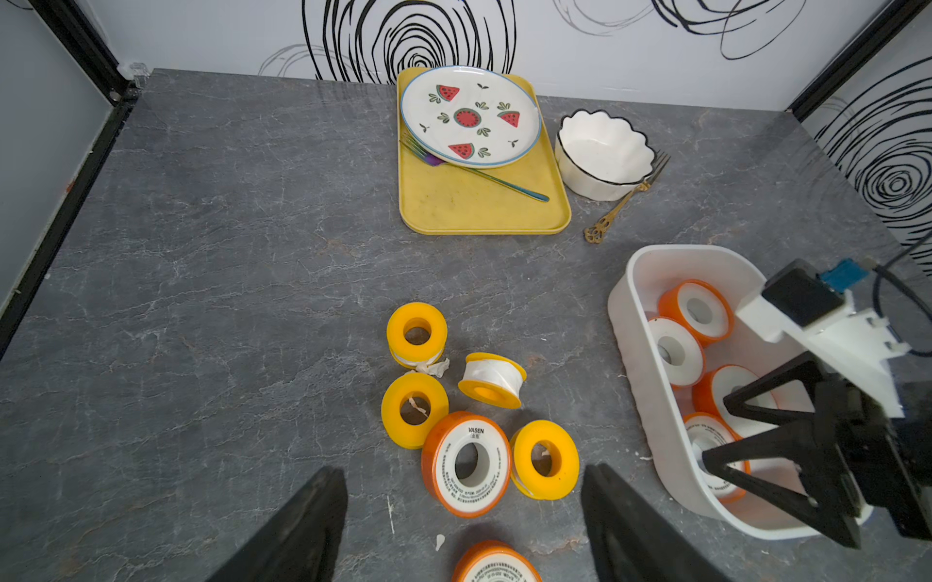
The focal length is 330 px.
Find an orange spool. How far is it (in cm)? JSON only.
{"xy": [467, 495], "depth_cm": 25.3}
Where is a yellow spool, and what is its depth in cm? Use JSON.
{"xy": [551, 488], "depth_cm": 26.8}
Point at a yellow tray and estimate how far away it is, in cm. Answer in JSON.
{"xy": [448, 201], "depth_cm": 41.9}
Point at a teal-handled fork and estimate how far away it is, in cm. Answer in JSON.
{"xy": [409, 142], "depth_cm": 45.1}
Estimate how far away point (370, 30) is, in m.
0.477
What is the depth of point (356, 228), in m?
0.387
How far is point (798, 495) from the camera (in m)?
0.216
